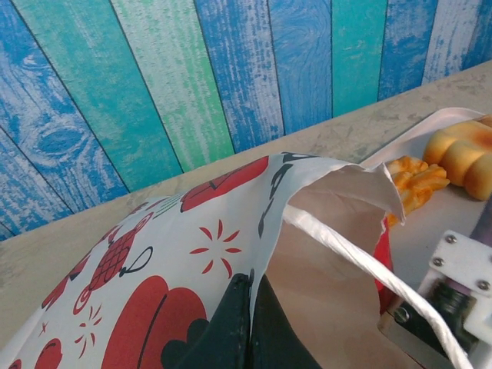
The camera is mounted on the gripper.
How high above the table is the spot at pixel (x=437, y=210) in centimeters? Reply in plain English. Its height is 0.0 centimeters.
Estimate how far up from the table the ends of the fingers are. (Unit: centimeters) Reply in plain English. The drop is 21.7 centimeters.
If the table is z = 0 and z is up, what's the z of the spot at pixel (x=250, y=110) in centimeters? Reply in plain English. It's 5.6 centimeters up.
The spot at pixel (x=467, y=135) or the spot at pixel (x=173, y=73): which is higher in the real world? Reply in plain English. The spot at pixel (x=173, y=73) is higher.
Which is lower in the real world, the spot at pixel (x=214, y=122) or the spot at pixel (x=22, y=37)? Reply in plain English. It's the spot at pixel (x=214, y=122).
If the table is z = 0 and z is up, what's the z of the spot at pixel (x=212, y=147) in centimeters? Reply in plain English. Its height is 1.6 centimeters.
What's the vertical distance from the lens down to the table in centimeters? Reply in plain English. The camera is at 30.6 centimeters.
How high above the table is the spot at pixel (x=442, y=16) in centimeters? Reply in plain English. Its height is 10.4 centimeters.
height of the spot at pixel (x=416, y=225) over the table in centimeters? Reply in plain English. Its height is 0.0 centimeters.
